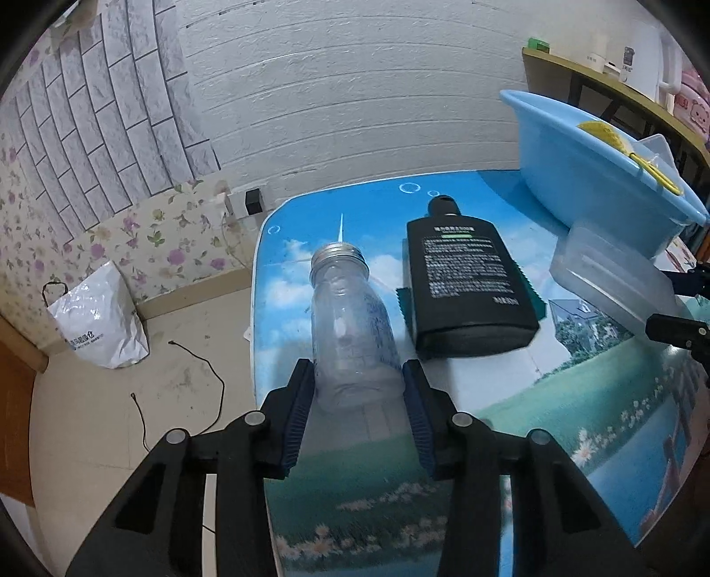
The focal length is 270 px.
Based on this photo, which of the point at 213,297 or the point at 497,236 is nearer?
the point at 497,236

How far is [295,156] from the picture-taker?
23.86 inches

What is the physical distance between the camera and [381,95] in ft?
1.74

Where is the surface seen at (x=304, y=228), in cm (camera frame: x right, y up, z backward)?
(-4.2, 5.4, -20.9)

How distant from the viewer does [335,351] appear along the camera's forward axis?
104 millimetres

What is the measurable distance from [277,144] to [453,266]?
2.011 feet

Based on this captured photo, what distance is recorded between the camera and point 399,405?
0.12m

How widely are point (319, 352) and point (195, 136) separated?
2.158ft

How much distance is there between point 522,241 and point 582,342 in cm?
9.1

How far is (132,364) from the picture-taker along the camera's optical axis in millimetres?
734

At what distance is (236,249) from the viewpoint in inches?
30.70

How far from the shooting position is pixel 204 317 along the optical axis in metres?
0.84

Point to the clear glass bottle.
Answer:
[351, 329]

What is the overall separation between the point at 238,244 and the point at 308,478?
78.4 centimetres

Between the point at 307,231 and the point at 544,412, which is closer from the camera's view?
the point at 544,412

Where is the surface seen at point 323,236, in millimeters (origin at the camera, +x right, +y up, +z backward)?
(-25, 45, -200)

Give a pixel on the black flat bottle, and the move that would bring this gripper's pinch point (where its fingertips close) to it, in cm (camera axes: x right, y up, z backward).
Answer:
(466, 284), offset (5.1, 4.0, 1.1)

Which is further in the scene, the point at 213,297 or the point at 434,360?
the point at 213,297

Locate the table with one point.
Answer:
(599, 377)

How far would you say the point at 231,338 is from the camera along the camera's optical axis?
0.78m
